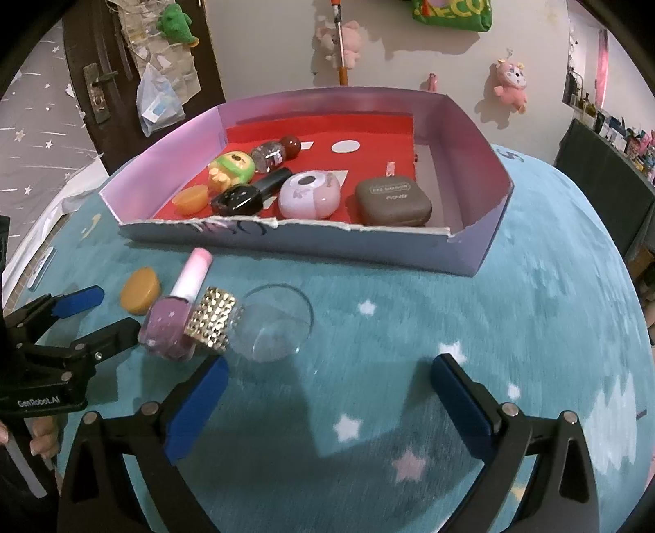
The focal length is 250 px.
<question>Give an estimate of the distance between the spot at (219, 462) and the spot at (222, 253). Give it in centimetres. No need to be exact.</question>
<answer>14 centimetres.</answer>
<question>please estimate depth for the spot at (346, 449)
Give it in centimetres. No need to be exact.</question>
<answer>9 centimetres.</answer>
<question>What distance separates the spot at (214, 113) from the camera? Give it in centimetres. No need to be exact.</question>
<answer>27 centimetres.</answer>
